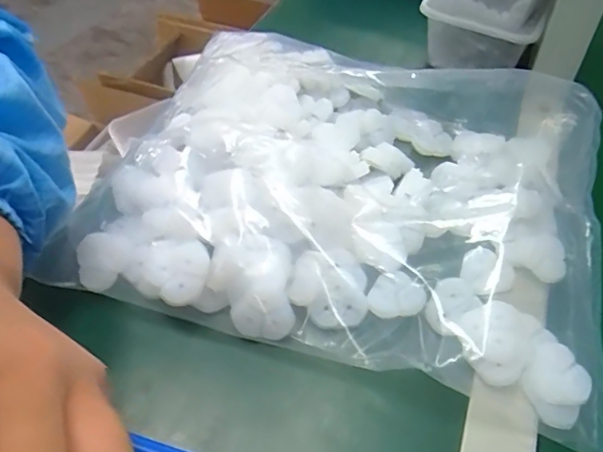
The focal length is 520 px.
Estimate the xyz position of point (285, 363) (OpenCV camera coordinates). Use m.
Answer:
(-0.009, 0.083, 0.313)

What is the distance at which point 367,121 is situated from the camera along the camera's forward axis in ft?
1.428

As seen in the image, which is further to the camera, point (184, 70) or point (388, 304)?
point (184, 70)

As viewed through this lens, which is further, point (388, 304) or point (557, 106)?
point (557, 106)

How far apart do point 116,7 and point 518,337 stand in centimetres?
190.2

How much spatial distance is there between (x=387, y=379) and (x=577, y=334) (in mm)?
131

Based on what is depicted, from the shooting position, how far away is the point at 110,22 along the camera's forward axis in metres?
1.852

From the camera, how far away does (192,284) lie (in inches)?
12.49

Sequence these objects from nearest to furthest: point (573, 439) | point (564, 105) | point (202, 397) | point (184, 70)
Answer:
point (573, 439), point (202, 397), point (564, 105), point (184, 70)

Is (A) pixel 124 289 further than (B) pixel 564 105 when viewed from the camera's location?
No

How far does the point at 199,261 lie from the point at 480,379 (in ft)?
0.601

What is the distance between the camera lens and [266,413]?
31.4cm

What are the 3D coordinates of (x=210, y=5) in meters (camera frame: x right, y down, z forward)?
(-0.193, -0.476, 1.153)

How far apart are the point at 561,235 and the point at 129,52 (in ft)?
5.720

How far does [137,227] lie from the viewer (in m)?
0.345

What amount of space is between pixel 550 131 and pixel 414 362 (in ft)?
0.854

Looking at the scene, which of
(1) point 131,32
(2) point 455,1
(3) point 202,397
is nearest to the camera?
(3) point 202,397

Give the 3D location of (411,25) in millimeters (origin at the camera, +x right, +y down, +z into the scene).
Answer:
(113, -205, 524)

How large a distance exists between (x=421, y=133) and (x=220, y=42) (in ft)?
0.641

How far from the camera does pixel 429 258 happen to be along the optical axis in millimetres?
368

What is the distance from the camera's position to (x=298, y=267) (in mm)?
340

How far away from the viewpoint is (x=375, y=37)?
1.949 ft

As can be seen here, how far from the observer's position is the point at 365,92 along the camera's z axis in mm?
464
